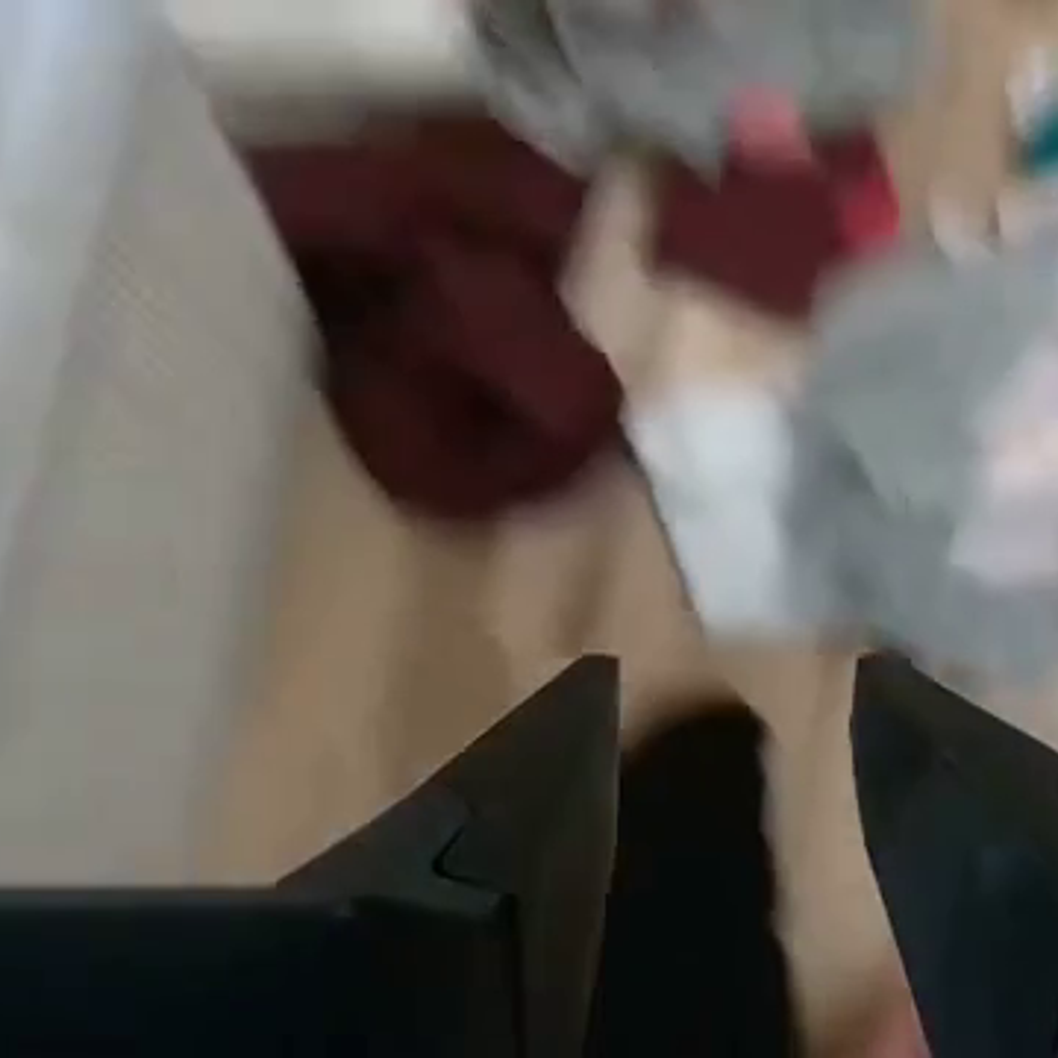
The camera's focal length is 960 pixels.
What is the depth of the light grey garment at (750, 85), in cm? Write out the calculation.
Physical span: about 18.2 cm
Edges: (486, 85), (909, 85)
Apparent span = 909 - 486 = 423 px
Depth = focal length * physical span / apparent span = 960 * 18.2 / 423 = 41.3 cm
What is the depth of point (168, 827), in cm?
30.8
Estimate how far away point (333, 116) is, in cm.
37.2
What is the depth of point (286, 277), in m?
0.32
